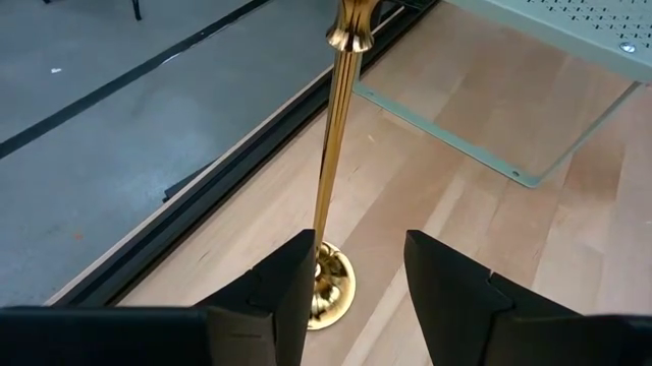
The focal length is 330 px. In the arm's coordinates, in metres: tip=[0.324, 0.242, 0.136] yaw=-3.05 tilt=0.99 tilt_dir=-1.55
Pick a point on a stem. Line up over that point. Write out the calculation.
Stem: pixel (331, 153)
Going straight down, the gripper lands at: (322, 339)
Error right in the image: about -0.011 m, ignoring height (the point only appears right of the landing spot because of the viewpoint)
Error up in the image: about 0.026 m
Image right, in the arm's axes = (cos(yaw), sin(yaw)) = (cos(-3.05), sin(-3.05)) = (-0.996, -0.091)
Image up, in the arm's axes = (-sin(yaw), cos(yaw)) = (0.091, -0.996)
Move = error right * image right + error up * image up = -0.011 * (-0.996, -0.091) + 0.026 * (0.091, -0.996) = (0.013, -0.025) m
Goal = tip + move = (0.324, 0.242) + (0.013, -0.025) = (0.337, 0.217) m
Length of the move = sqrt(0.013^2 + (-0.025)^2) = 0.028 m
Lined up already (within 0.02 m)? 0.028 >= 0.02, so no
